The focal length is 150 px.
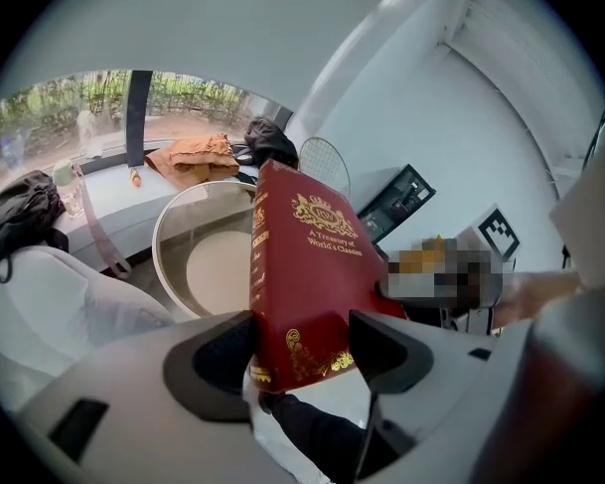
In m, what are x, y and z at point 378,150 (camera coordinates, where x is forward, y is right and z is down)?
(1.481, 0.880, -1.066)

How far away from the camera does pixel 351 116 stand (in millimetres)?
979

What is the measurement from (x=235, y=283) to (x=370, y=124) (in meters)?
2.020

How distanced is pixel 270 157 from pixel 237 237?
0.475m

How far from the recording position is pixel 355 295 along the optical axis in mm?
109

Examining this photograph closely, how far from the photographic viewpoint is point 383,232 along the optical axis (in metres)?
1.516

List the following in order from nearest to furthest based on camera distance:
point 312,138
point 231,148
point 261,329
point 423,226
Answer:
point 261,329
point 231,148
point 312,138
point 423,226

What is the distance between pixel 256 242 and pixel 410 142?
79.58 inches

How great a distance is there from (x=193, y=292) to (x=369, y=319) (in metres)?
0.618

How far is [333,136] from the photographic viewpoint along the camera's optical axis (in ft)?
3.480

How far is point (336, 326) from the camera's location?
92 millimetres

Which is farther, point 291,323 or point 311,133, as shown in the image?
point 311,133

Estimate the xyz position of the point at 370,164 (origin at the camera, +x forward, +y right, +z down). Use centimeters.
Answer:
(160.2, 81.4, -93.5)

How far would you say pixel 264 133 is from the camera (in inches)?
25.96

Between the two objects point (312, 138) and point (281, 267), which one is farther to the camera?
point (312, 138)

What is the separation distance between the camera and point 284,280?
0.307 feet

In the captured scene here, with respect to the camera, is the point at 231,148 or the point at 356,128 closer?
the point at 231,148

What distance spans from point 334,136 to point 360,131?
0.611 m

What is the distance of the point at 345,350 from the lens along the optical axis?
86 mm

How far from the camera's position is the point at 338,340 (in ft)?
0.286

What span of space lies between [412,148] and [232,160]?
1815 millimetres

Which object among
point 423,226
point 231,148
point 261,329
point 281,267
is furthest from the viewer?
point 423,226

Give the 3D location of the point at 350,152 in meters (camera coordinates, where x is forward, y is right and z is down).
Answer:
(1.638, 0.586, -1.100)
